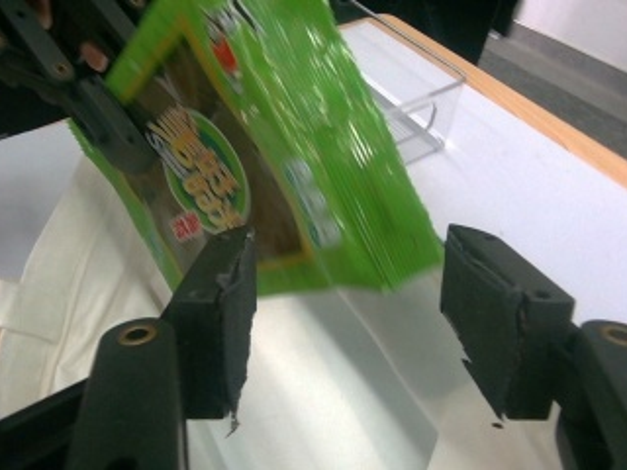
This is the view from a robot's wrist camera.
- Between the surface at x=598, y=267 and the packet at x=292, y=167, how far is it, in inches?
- It comes to 11.8 in.
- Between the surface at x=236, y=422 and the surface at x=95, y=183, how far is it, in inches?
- It comes to 6.7 in.
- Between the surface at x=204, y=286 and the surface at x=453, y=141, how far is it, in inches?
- It comes to 15.5 in.
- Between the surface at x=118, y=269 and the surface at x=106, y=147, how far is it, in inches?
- It comes to 4.4 in.
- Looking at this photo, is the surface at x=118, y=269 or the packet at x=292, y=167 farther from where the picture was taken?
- The surface at x=118, y=269 is further away.
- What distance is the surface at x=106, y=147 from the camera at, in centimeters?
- About 18.0 cm from the camera.
